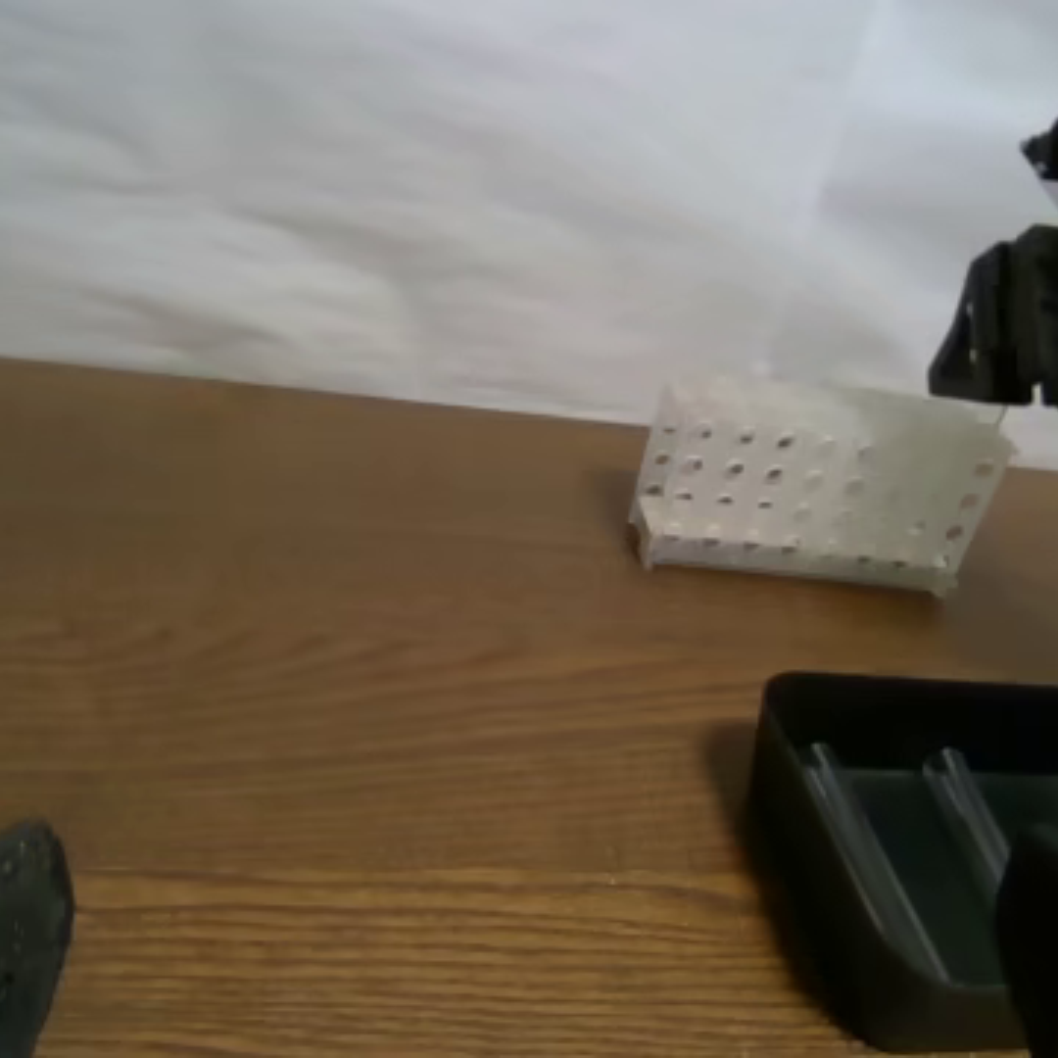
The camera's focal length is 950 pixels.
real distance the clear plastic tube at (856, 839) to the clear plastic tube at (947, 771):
0.060 m
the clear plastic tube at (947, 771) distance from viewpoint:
0.382 m
